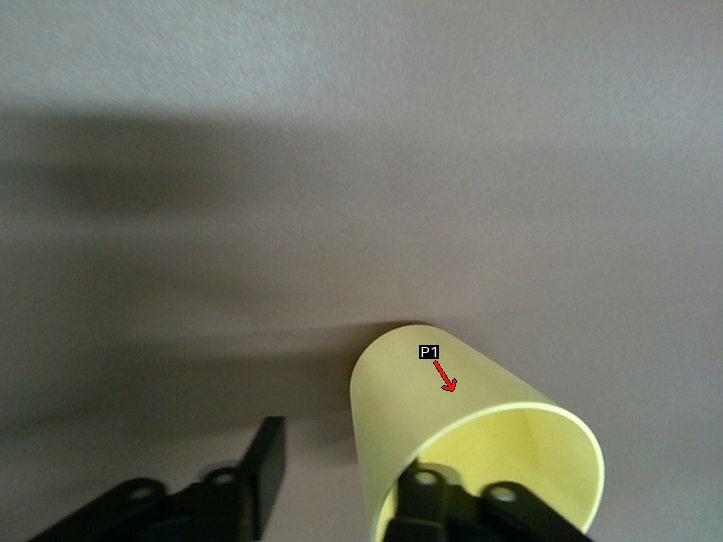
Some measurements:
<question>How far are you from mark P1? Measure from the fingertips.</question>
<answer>~2 inches</answer>
